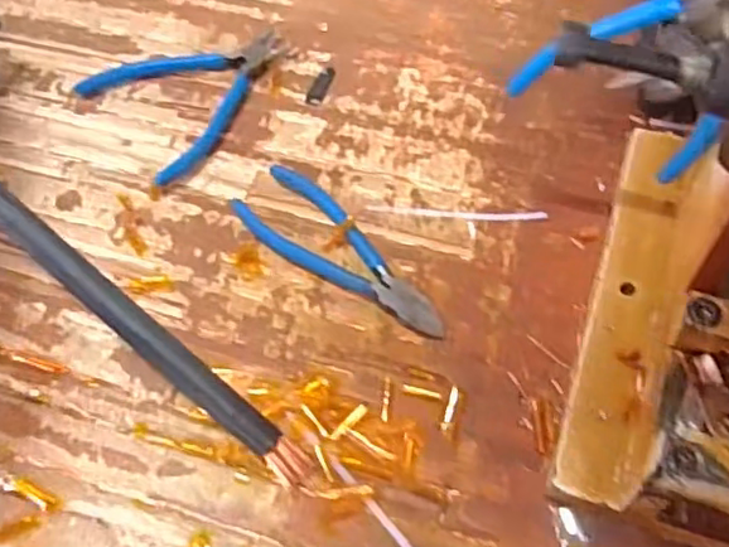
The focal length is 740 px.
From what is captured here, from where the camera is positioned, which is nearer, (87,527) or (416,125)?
(87,527)

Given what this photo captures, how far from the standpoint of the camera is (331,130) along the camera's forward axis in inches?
19.62

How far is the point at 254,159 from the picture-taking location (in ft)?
1.59

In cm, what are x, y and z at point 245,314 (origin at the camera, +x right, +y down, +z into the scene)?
(-6.9, 2.4, 42.6)

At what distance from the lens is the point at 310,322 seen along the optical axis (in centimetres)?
42.2

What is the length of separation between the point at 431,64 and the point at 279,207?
161 millimetres

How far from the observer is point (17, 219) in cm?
40.5

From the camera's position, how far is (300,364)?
1.338ft

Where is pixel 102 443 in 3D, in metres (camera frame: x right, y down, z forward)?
(-0.138, 0.089, 0.387)

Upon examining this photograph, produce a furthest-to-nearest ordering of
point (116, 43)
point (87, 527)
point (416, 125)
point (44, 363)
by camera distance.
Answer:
point (116, 43)
point (416, 125)
point (44, 363)
point (87, 527)

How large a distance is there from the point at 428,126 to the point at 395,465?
0.23m

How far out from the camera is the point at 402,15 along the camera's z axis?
1.826 feet

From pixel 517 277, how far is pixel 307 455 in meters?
0.16

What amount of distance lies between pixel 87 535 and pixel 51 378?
0.09 m

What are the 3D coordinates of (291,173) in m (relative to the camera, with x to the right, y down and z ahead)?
(-0.047, -0.065, 0.478)

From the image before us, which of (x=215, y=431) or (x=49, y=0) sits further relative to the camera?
(x=49, y=0)

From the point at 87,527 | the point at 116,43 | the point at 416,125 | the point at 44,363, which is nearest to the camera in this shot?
the point at 87,527

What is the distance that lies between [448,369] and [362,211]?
0.12m

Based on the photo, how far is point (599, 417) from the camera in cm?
37.1

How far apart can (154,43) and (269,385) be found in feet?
0.97

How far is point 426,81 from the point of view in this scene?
51.9 cm

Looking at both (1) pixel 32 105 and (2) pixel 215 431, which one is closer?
(2) pixel 215 431

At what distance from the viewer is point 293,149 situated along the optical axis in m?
0.49
